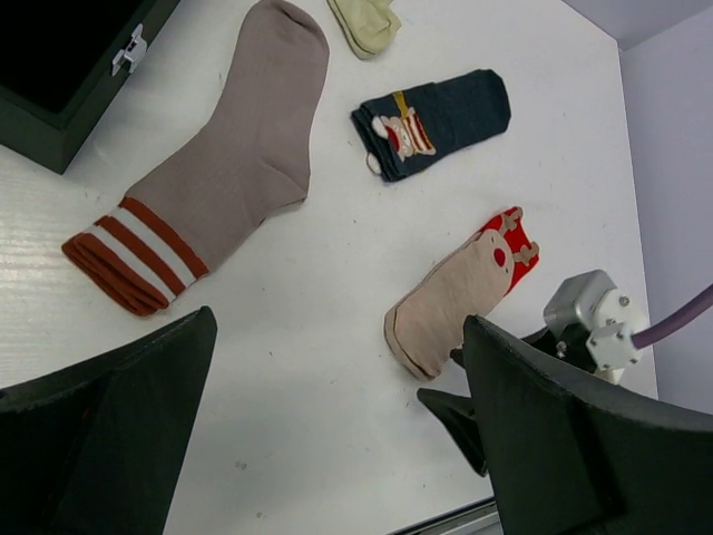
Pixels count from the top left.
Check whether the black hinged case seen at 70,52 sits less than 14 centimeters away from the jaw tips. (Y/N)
N
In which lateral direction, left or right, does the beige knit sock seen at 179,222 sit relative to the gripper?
left
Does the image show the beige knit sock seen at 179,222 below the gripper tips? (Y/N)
N
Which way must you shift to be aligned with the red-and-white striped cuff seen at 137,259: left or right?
left
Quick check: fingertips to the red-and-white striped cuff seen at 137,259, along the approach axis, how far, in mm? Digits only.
107
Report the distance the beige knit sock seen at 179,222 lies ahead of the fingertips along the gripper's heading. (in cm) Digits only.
14.0
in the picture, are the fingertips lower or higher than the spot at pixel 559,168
lower
